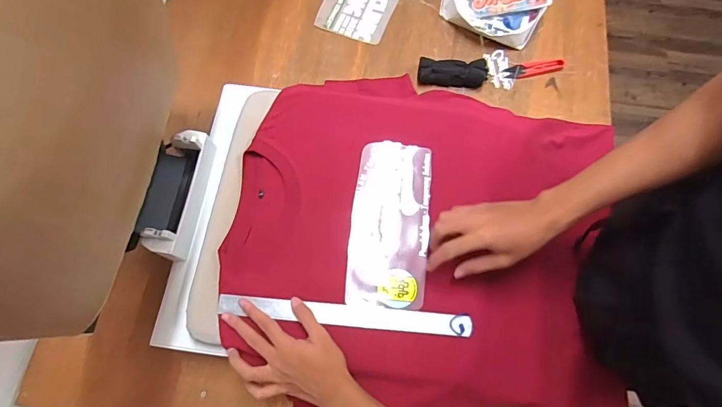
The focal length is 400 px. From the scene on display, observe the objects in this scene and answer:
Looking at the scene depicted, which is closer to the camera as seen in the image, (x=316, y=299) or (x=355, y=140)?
(x=316, y=299)

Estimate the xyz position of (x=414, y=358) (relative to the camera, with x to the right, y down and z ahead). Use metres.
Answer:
(0.070, 0.200, 0.519)

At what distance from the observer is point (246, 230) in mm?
555

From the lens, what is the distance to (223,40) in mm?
807

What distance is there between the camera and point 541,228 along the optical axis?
1.499 feet

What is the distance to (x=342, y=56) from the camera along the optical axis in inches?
31.15

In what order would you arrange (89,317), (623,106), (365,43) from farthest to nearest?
(623,106), (365,43), (89,317)

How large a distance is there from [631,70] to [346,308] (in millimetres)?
1835

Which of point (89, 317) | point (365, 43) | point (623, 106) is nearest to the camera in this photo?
point (89, 317)

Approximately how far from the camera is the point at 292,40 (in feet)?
2.615

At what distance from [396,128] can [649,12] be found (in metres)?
1.927

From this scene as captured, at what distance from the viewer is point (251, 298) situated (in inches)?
20.90

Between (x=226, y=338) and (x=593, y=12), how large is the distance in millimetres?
939

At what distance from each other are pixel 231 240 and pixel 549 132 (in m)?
0.548

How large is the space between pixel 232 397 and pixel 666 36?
2.245 metres

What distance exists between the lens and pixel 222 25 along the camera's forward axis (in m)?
0.818

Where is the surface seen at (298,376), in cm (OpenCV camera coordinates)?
(-7.6, 21.0, 48.9)

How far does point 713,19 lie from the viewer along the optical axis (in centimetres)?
183.4

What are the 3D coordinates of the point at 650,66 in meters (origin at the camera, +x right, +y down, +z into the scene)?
(1.264, -0.598, 1.751)

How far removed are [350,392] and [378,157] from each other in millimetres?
322

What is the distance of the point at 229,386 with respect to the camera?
1.972 feet

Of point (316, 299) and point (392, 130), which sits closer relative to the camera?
point (316, 299)
